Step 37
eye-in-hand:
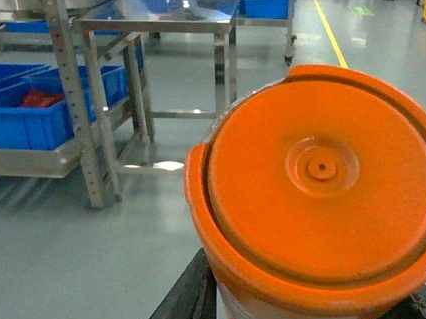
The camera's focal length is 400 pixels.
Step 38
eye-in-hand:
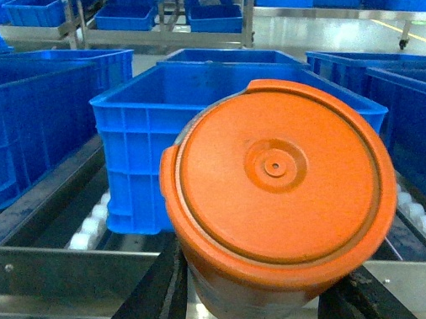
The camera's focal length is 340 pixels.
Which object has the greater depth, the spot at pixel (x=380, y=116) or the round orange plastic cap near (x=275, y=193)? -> That would be the spot at pixel (x=380, y=116).
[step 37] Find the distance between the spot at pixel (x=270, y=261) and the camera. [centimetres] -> The spot at pixel (x=270, y=261) sits about 6.0 cm away.
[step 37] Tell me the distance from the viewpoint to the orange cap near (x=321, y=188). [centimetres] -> Depth: 6.3 cm.
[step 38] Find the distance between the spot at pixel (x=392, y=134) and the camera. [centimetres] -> The spot at pixel (x=392, y=134) sits about 63.5 cm away.
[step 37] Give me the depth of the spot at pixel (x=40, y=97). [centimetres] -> Looks like 184.2 cm.
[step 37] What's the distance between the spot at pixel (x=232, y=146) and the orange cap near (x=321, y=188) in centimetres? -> 1.6 cm
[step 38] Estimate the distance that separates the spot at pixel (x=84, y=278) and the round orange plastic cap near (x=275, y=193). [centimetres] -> Approximately 35.8 cm.
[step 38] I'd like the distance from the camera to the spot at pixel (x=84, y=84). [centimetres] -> Approximately 72.5 cm.
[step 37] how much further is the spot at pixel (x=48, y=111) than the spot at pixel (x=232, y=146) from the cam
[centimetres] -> Close to 137.9 cm.
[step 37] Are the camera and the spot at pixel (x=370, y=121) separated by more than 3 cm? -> yep
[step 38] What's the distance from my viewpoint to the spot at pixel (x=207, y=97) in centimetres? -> It's roughly 76.7 cm from the lens.
